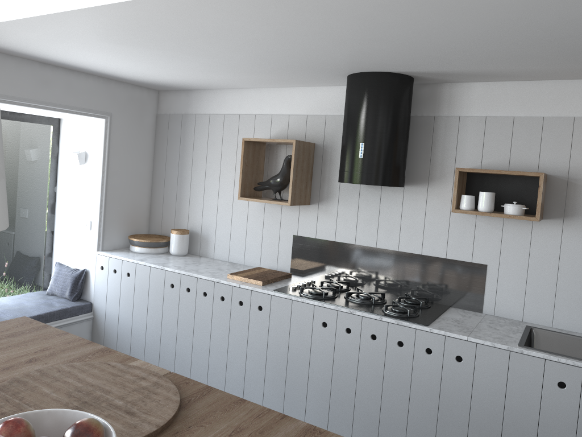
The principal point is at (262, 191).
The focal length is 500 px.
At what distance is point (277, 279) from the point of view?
3489mm

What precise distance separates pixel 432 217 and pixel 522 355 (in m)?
1.02

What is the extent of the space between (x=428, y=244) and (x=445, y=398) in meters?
0.96

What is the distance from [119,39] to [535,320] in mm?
2820

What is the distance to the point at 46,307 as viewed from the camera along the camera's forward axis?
12.7 feet

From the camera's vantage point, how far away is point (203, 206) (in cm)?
423

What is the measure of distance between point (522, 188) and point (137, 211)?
302 centimetres

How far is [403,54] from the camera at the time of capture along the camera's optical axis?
8.29 feet

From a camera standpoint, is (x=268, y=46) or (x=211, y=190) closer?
(x=268, y=46)

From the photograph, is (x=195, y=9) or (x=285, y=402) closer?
(x=195, y=9)

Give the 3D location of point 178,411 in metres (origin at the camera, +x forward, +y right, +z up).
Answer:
(1.56, -0.26, -0.68)

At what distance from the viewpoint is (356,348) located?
9.46 feet

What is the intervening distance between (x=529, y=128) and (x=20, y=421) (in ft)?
9.50

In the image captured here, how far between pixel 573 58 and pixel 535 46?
0.29m

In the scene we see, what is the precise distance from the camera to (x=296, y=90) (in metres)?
3.76

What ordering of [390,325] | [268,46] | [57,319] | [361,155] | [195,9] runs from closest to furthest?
[195,9] → [268,46] → [390,325] → [361,155] → [57,319]

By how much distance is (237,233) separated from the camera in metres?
4.04

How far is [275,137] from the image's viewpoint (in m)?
3.85

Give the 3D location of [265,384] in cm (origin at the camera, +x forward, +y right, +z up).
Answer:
(322, 2, -123)

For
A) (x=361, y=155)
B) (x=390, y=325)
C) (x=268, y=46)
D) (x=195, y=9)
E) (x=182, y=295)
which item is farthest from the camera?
(x=182, y=295)

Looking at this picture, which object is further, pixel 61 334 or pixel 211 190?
pixel 211 190

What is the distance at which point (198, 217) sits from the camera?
4258 mm

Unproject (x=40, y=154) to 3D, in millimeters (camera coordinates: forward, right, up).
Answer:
(4249, -1879, 313)
